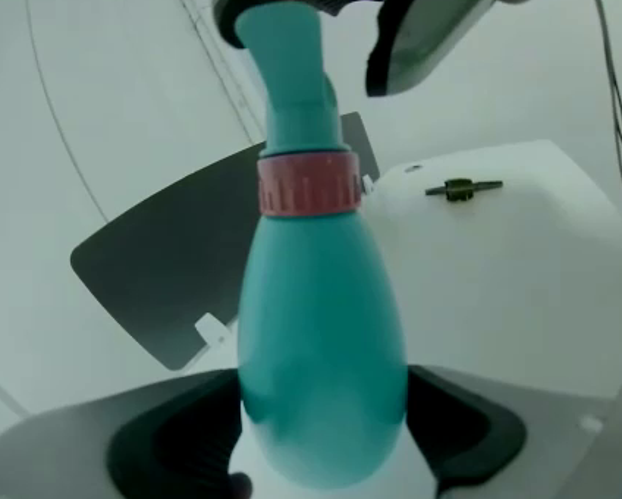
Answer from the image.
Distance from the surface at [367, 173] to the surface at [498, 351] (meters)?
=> Estimated: 0.634 m.
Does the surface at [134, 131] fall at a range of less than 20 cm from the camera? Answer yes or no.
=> No
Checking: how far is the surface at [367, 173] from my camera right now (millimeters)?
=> Estimated at 690 mm.
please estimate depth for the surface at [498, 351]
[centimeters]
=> Around 15.5 cm.
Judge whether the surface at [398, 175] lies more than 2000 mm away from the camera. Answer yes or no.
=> No
